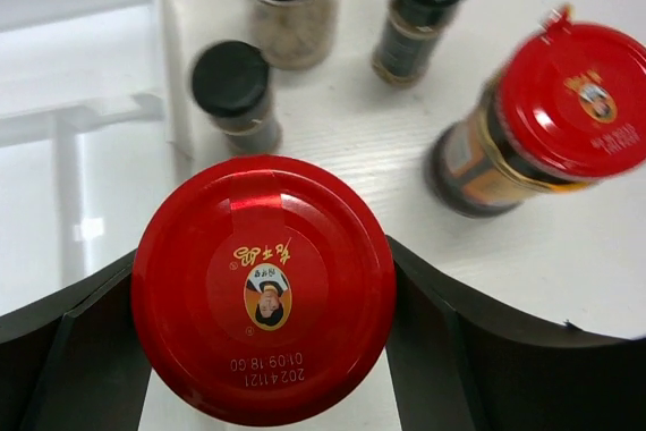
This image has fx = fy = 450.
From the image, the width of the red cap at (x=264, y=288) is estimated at 6.4 centimetres.
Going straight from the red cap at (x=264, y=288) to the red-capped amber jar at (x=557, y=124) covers 13.6 centimetres.
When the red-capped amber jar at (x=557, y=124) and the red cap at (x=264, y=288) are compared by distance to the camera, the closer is the red cap.
